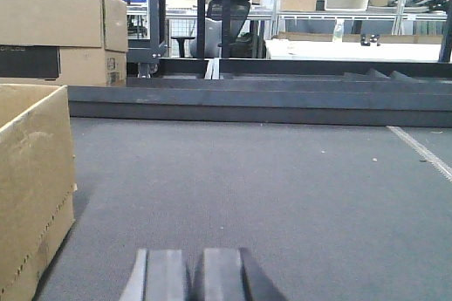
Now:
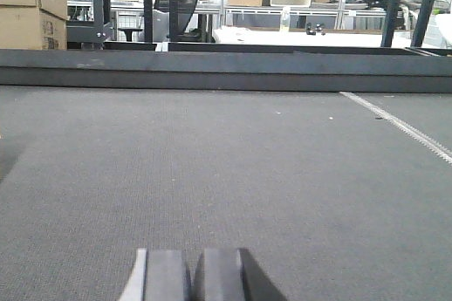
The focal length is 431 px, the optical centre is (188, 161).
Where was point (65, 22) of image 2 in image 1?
[126, 53]
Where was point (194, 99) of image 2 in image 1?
[242, 134]
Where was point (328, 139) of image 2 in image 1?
[369, 184]
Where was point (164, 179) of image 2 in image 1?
[213, 226]
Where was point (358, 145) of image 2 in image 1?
[398, 192]
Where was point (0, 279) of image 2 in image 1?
out of view
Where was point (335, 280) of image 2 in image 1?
out of view
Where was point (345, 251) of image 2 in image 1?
out of view
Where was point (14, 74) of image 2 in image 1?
[81, 107]
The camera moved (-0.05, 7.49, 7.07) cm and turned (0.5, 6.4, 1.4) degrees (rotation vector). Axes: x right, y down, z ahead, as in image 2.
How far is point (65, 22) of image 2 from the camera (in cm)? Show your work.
Same point in image 1: (126, 53)
Lens distortion: small
Without the rotation = (126, 53) rotated by (-0.5, -6.4, -1.4) degrees = (73, 57)
Parallax in y = 57 - 22 = 35 px
Pixels from centre = 57 - 161 = -104 px
Depth = (focal length × move down - pixels from centre × move ahead) / parallax = (431 × 7.49 - (-104) × 7.07) / 35 = (3228.19 - (-735.28)) / 35 = 3963.47 / 35 = 113.2 cm
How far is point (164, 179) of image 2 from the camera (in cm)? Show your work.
Same point in image 1: (213, 226)
Lens distortion: small
Without the rotation = (213, 226) rotated by (-0.5, -6.4, -1.4) degrees = (166, 230)
Parallax in y = 230 - 179 = 51 px
Pixels from centre = 230 - 161 = 69 px
Depth = (focal length × move down - pixels from centre × move ahead) / parallax = (431 × 7.49 - 69 × 7.07) / 51 = (3228.19 - 487.83) / 51 = 2740.36 / 51 = 53.7 cm
